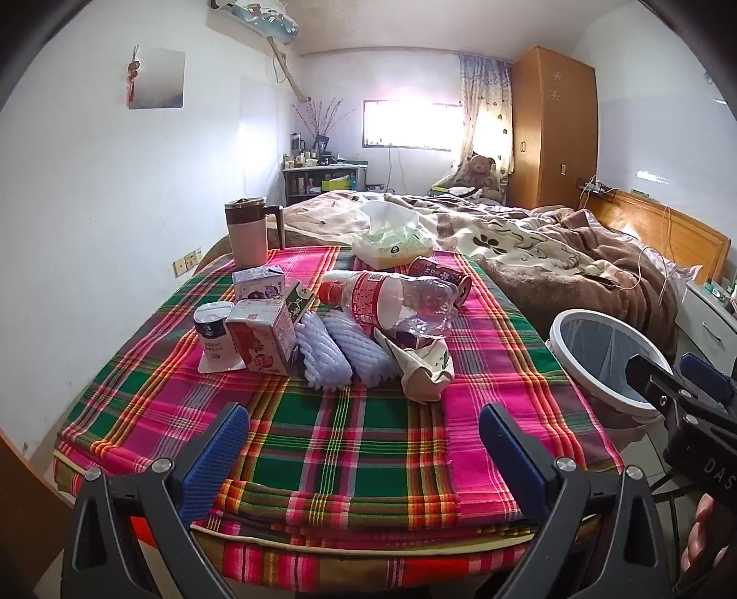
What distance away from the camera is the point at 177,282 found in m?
1.288

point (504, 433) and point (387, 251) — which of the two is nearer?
point (504, 433)

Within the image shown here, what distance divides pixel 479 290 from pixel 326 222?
0.662 metres

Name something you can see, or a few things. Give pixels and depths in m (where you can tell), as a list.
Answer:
- brown lid (246, 205): 0.470 m
- dark red can (441, 273)
- tissue pack (391, 240): 0.497 m
- plaid-covered table (350, 443): 0.205 m
- clear plastic bottle (391, 300)
- crumpled paper cup (421, 369): 0.216 m

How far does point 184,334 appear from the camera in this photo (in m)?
0.323

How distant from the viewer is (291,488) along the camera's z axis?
0.554 feet

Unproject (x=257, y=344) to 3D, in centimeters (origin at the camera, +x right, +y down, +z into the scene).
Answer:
(-10.0, 1.9, 24.9)

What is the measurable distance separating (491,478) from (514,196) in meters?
2.704

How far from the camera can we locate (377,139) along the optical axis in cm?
237.9

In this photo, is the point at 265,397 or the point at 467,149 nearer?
the point at 265,397

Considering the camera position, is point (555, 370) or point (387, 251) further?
point (387, 251)

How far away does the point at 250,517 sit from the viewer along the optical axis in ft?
0.474

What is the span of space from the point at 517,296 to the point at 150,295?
152.1 cm

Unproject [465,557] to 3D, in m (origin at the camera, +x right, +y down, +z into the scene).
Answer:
(0.063, 0.147, 0.125)

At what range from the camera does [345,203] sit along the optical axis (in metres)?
1.364

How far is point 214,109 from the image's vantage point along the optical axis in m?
1.191

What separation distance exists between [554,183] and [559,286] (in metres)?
1.641

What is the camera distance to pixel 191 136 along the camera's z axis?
1.099 m
